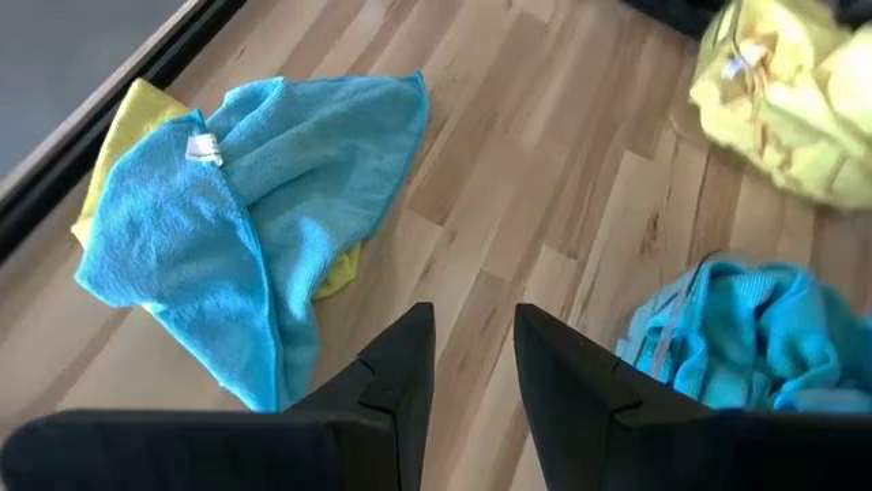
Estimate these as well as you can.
Q1. Of the teal towel at [220, 239] and the yellow microfiber towel at [150, 108], which one is farther from the gripper's fingertips?
A. the yellow microfiber towel
B. the teal towel
A1. A

Q2. Using the teal towel at [220, 239] as the anchor, which vertical direction in the image is the white tag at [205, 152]? Pick up or down.
A. up
B. down
A2. A

Q3. Does a move to the right take the gripper away from the white tag?
A. Yes
B. No
A3. A

Q4. do the fingertips overshoot the white tag when the gripper goes 32 cm forward?
A. No
B. Yes
A4. B

